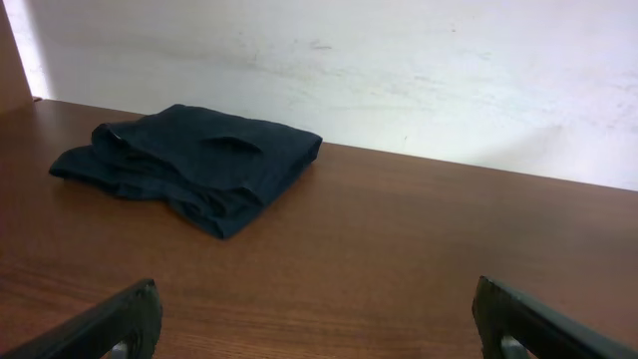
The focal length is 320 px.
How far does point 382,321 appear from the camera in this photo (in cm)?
29.2

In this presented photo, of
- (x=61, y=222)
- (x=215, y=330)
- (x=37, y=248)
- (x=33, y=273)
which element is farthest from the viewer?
(x=61, y=222)

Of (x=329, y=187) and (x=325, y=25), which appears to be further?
(x=325, y=25)

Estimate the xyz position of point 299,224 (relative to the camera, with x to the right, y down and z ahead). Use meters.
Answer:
(-0.026, 0.055, 0.397)

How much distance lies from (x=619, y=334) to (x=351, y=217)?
294mm

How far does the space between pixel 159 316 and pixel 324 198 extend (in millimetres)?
363

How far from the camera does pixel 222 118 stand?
557 mm

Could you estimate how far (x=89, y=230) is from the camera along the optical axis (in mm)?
337

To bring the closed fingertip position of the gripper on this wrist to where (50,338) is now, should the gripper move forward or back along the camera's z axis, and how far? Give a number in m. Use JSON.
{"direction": "back", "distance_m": 0.034}

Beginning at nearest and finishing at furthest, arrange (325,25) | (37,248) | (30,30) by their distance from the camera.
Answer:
(37,248) < (325,25) < (30,30)

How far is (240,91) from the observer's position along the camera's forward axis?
593 millimetres

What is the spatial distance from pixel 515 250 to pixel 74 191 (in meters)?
0.555

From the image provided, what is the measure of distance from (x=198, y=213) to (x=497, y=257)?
359 millimetres

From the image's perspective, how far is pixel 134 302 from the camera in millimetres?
82

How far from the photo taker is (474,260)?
1.253 feet

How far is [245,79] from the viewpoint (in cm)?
58.2

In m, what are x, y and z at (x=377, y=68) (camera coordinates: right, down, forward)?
(0.098, -0.192, 0.556)

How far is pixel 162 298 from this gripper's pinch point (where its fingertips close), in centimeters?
24.0

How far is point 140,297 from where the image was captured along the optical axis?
84mm

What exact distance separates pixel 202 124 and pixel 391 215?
325 mm

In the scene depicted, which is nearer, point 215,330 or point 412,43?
point 215,330

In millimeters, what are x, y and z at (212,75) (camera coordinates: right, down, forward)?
(-194, -189, 582)

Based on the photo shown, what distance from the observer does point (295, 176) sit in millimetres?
472

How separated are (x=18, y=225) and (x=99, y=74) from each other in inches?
14.85

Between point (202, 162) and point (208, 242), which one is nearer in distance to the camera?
point (208, 242)

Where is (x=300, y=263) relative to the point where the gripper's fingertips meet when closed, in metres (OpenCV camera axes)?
(-0.020, 0.054, 0.245)

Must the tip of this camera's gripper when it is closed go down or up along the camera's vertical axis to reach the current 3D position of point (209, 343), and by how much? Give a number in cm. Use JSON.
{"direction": "down", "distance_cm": 9.4}
